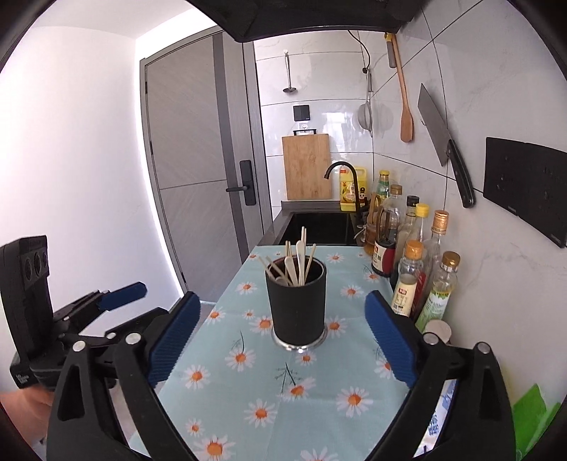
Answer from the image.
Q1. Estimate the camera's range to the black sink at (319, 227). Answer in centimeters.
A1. about 118.4 centimetres

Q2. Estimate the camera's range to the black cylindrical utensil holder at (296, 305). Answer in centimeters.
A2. about 34.7 centimetres

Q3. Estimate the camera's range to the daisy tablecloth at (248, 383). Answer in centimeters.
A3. about 32.5 centimetres

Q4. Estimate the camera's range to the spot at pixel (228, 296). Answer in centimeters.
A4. about 56.9 centimetres

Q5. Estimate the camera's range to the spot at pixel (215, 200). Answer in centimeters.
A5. about 138.2 centimetres

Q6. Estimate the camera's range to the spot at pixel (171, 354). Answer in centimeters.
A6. about 7.6 centimetres

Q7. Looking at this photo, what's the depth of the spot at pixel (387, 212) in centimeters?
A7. about 52.5 centimetres

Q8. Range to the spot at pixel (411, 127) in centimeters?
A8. about 45.3 centimetres

